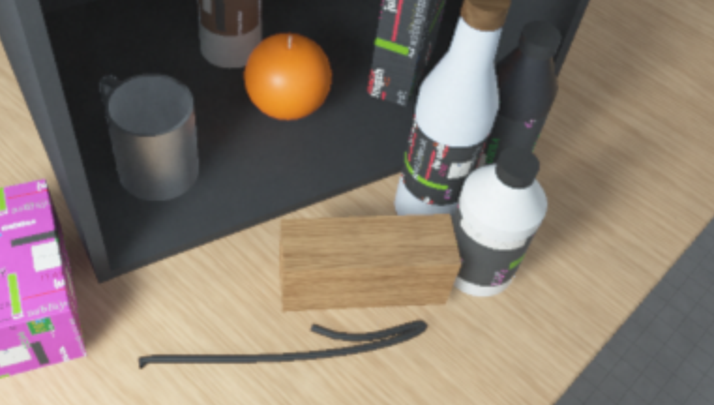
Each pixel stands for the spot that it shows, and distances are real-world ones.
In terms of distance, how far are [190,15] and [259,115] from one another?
15.5 centimetres

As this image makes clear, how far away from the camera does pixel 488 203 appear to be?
59.2 centimetres

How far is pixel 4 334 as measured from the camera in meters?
0.54

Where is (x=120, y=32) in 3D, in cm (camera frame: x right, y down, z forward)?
(-23.6, -16.9, 79.6)

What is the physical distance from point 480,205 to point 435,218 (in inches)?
1.96

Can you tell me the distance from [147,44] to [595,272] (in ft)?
1.56

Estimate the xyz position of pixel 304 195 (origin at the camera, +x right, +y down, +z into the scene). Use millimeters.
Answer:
(-46, -6, 696)

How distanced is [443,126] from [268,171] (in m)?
0.18

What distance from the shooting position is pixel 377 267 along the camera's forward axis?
601 mm

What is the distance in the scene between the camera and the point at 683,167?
77.9 centimetres

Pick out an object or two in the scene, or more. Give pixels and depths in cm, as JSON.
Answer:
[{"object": "bottle", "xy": [497, 222], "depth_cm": 59.1}, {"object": "block", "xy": [366, 261], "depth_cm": 60.3}]

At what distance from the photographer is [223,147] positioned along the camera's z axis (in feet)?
2.36

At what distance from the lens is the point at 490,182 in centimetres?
59.2

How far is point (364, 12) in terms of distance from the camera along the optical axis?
0.85m

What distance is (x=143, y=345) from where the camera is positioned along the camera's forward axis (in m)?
0.61
